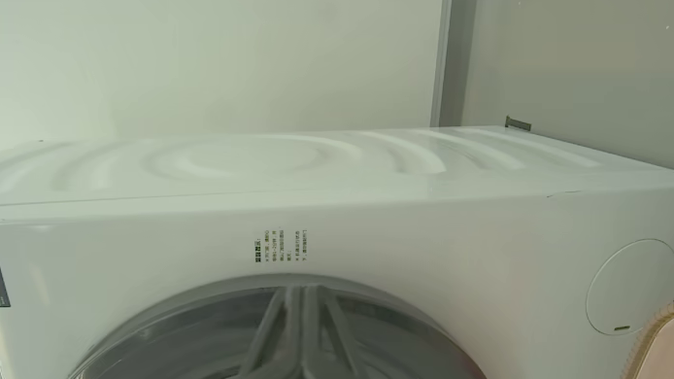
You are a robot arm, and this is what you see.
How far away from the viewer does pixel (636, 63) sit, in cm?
61.9
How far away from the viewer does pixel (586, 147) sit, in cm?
69.9
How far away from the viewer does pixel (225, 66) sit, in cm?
96.2
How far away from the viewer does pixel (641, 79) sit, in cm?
61.1
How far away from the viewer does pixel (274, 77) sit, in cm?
98.5
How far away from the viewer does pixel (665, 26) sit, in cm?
57.8
